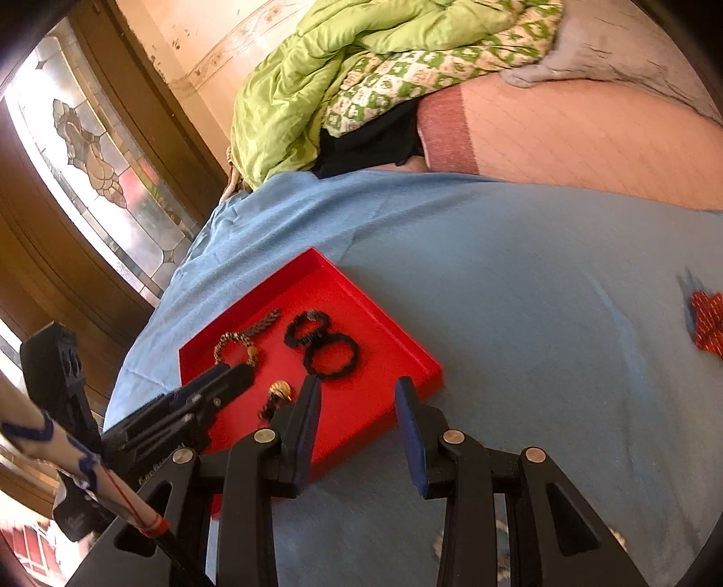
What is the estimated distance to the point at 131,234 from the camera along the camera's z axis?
27.44 inches

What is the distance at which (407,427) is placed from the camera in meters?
0.090

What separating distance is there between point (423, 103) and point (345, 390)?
489 mm

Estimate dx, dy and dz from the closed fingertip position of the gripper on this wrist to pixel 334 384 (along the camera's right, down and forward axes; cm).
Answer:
(-2.1, 3.2, 12.4)

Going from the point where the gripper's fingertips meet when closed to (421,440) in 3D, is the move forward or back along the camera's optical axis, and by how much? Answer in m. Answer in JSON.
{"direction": "back", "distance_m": 0.053}

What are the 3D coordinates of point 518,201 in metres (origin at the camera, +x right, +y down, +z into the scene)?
(0.234, -0.158, 0.328)

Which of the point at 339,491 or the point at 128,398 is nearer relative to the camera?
the point at 339,491

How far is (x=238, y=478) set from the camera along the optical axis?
5.7 centimetres

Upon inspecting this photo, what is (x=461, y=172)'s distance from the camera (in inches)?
16.57

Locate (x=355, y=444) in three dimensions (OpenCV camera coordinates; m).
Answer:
(0.000, 0.102, 0.194)

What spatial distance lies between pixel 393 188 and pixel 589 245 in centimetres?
31.9

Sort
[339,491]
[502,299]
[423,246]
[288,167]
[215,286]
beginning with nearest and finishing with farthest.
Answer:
[339,491], [502,299], [423,246], [215,286], [288,167]

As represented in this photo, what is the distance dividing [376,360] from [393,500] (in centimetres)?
12.8

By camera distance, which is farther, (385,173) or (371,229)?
(385,173)

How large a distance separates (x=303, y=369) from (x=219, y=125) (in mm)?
1136

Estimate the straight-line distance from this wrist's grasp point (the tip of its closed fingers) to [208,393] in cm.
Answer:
10.0

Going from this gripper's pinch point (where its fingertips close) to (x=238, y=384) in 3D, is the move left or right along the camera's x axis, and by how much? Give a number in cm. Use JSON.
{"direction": "left", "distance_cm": 8.1}

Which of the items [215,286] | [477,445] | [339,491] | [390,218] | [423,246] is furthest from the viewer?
[215,286]

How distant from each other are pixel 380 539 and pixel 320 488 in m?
0.067

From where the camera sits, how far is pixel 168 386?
33.7 centimetres

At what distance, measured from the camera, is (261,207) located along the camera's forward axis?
562 mm

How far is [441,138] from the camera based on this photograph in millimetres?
404

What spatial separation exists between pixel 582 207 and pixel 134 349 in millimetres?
822

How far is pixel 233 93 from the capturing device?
2.327 feet

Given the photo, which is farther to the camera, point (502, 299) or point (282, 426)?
point (502, 299)

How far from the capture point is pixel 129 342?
28.30 inches

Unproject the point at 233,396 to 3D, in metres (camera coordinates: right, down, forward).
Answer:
(-0.081, 0.057, 0.166)
